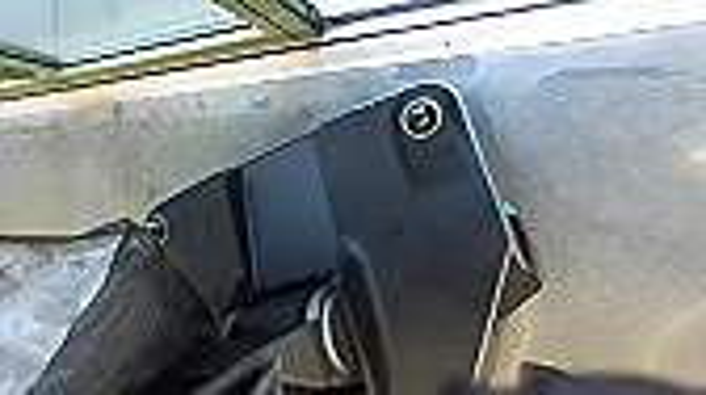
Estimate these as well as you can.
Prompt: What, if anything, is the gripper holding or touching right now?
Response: It isn't clear from this view whether the gripper is holding or touching anything.

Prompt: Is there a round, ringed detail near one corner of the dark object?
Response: Yes, there is.

Prompt: For this photo, is the surface at (569,128) or the surface at (208,52) closer to the camera? Reply in plain English.
Response: The nearer one is the surface at (569,128).

Prompt: Tell me the distance from the viewpoint to the surface at (35,81). Give it in meters. Reply in plain English.
Response: Its depth is about 1.288 m.

Prompt: What's the straight distance from the point at (422,52) over to the point at (136,317)? Give it in meters. Reply in plain English.
Response: About 0.675 m apart.

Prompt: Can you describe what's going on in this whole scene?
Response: A large dark, angular object with a pale edge fills the middle of the view, above a grey, concrete-like surface. Shiny, crinkled dark material sits at the lower left, and a greenish frame with panes runs along the top. The picture is rather blurry.

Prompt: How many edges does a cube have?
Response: 12 edges

Prompt: please estimate depth for the point at (422,52)
Give it in meters. Reply in plain English.
Response: About 0.772 m.

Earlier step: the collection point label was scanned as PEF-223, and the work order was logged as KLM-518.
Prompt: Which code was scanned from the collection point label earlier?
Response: PEF-223

